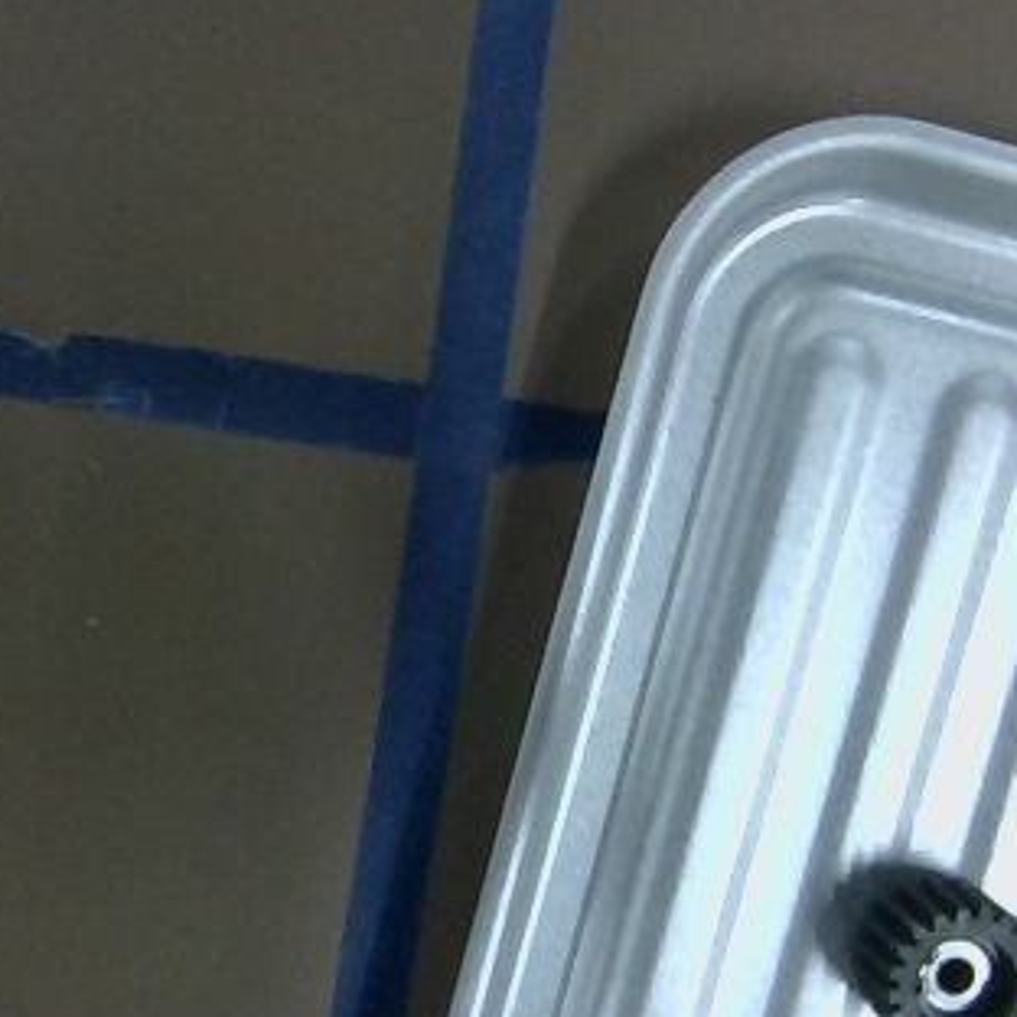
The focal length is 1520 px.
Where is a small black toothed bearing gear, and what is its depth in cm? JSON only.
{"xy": [940, 959], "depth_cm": 19.5}
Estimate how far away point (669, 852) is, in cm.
20.1
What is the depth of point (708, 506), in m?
0.197
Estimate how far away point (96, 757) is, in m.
0.199
